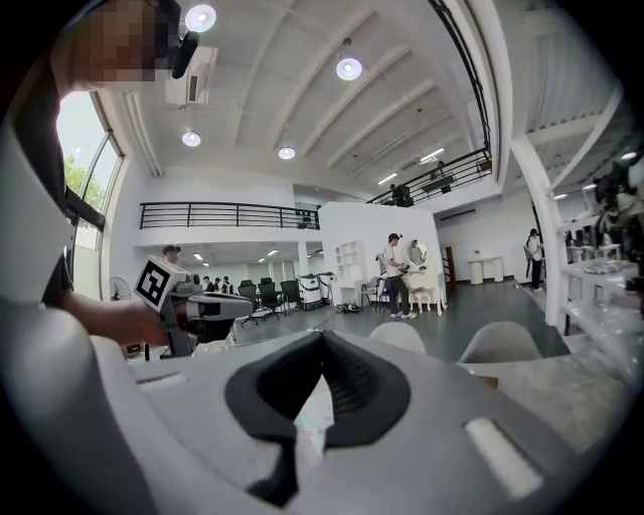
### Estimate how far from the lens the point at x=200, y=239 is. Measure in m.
3.73 m

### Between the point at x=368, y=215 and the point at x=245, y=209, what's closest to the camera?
the point at x=368, y=215

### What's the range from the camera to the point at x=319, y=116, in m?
4.25 m

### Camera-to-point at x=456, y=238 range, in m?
4.15 m

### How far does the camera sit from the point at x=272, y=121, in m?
4.08 m

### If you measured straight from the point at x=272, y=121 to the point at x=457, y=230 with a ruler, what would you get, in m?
7.40 m

